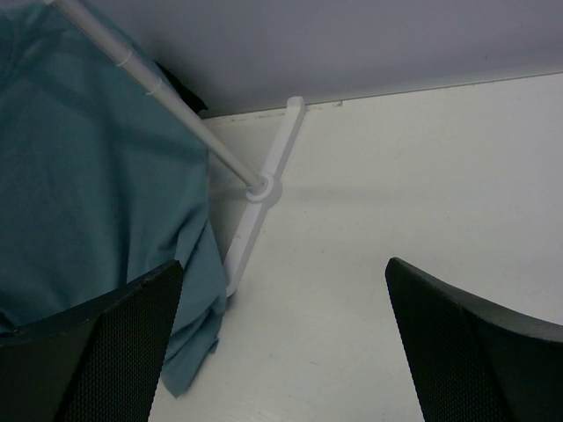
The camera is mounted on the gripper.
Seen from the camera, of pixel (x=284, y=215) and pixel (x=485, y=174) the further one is pixel (x=284, y=215).
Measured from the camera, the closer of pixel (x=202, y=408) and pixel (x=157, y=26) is pixel (x=202, y=408).
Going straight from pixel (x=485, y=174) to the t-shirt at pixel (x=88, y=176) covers 53 centimetres.
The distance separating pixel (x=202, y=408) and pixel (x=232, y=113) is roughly 55 centimetres.
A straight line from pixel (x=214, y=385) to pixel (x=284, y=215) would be 27 centimetres long.
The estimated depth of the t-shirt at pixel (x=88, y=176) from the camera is 48 centimetres.
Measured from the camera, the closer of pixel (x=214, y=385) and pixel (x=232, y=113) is pixel (x=214, y=385).
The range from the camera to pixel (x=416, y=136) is 51 centimetres.
